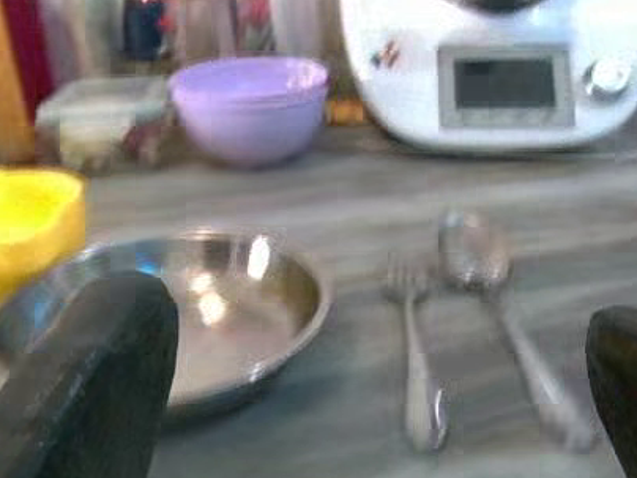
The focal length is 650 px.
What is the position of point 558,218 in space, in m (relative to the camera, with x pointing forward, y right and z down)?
(0.459, 0.174, -0.015)

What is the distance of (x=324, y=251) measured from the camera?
0.41 meters

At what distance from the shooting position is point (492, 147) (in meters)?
0.57

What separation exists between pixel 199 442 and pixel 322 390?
5.8 cm

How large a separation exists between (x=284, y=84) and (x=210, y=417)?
0.42 m

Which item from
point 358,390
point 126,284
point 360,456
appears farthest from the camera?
point 358,390

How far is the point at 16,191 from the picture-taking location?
0.41 meters

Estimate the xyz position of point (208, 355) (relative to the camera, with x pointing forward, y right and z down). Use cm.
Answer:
(30.6, -5.2, 5.6)

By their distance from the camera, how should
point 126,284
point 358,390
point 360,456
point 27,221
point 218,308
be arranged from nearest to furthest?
point 126,284 → point 360,456 → point 358,390 → point 218,308 → point 27,221

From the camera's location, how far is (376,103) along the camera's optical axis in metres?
0.59

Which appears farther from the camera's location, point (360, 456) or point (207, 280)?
point (207, 280)

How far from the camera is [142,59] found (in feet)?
2.44

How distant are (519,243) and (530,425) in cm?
18.6

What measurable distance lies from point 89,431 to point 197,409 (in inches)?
7.80

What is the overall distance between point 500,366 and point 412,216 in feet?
0.62

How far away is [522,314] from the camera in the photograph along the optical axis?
33.8cm

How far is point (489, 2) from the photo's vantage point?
602mm

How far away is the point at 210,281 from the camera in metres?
0.35

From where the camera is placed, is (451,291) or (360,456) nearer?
(360,456)

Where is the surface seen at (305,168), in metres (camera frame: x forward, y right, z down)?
(0.582, -0.011, -0.063)

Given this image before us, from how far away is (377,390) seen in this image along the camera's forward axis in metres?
0.28

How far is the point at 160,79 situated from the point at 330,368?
448 millimetres

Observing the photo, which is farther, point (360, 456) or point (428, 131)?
point (428, 131)
